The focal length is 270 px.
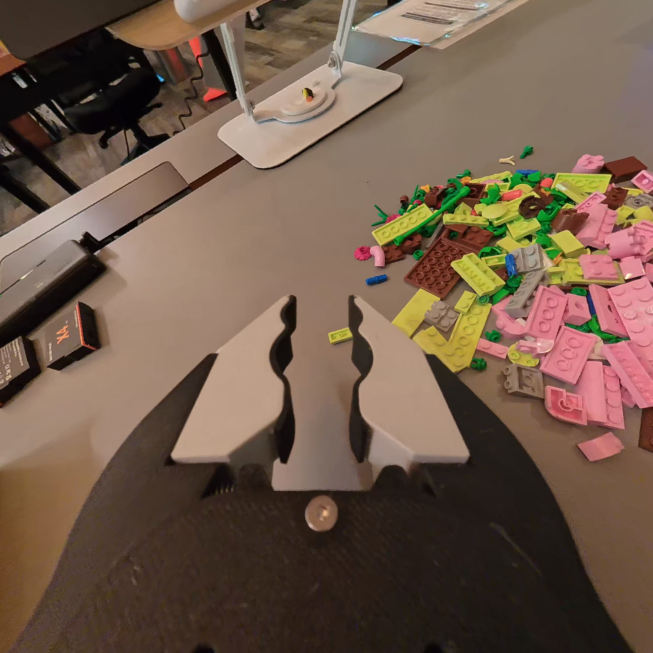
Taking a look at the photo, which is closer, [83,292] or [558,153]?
[558,153]

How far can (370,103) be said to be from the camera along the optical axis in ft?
1.095

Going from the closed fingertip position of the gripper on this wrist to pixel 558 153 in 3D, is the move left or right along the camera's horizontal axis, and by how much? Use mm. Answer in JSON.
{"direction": "right", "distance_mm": 197}

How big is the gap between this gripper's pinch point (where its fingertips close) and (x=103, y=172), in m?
2.926

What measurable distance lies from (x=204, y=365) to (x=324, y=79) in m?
0.474

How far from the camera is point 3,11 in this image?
186 mm

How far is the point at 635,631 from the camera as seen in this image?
0.105 m

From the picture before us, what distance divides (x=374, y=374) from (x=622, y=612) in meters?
0.142

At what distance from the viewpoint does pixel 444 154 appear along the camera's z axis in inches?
10.47

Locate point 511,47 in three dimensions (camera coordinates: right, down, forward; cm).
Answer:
(22.5, -33.9, 33.2)

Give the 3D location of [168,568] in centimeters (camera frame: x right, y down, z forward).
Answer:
(-2.5, 3.8, 4.3)

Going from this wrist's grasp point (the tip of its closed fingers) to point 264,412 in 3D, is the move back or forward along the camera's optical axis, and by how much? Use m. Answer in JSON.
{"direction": "back", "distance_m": 0.079}

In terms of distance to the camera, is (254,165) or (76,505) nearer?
(76,505)

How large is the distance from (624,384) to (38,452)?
14.74 inches

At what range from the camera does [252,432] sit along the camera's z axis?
68 mm

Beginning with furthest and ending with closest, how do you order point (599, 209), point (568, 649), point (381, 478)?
point (599, 209) → point (381, 478) → point (568, 649)

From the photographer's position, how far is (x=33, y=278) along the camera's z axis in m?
0.279

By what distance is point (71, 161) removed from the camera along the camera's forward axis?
244.6cm

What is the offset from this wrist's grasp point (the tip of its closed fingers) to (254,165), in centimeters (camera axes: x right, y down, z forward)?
(-8.6, -17.8, 17.5)

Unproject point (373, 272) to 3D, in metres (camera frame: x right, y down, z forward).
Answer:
(0.037, -0.042, 0.216)

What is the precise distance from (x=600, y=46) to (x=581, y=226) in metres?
0.294

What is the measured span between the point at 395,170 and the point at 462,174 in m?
0.062

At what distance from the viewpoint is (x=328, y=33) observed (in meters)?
2.526

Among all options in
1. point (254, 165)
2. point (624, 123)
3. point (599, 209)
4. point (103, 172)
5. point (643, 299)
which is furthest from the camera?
point (103, 172)

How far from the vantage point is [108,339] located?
24.5 centimetres

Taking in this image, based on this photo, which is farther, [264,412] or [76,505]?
[76,505]

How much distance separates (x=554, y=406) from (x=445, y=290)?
9.0 centimetres
